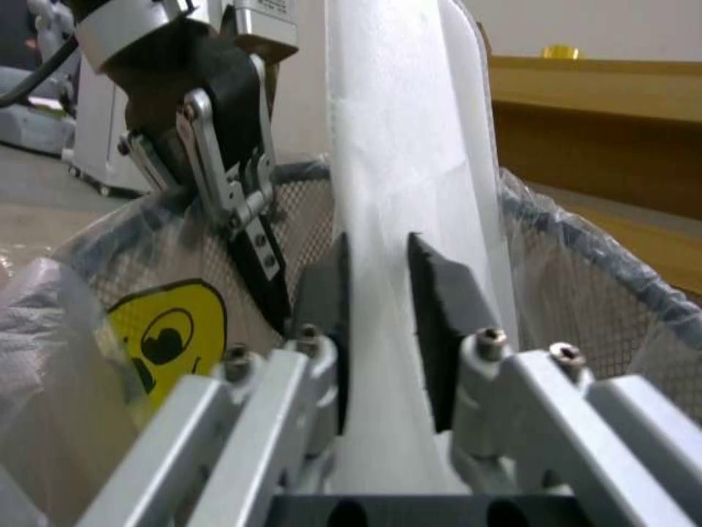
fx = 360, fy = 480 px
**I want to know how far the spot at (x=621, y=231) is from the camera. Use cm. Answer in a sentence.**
The z-distance from the camera to the spot at (x=621, y=231) is 91.7 cm.

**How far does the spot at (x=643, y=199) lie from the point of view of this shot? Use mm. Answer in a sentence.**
The estimated depth of the spot at (x=643, y=199) from the camera is 1230 mm.

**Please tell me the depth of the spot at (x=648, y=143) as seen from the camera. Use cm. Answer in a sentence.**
In camera coordinates, the spot at (x=648, y=143) has a depth of 110.8 cm.

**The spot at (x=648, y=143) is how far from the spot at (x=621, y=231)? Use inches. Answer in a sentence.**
The direct distance between the spot at (x=621, y=231) and the spot at (x=648, y=143) works out to 14.6 in.

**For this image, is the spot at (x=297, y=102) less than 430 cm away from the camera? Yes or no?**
yes

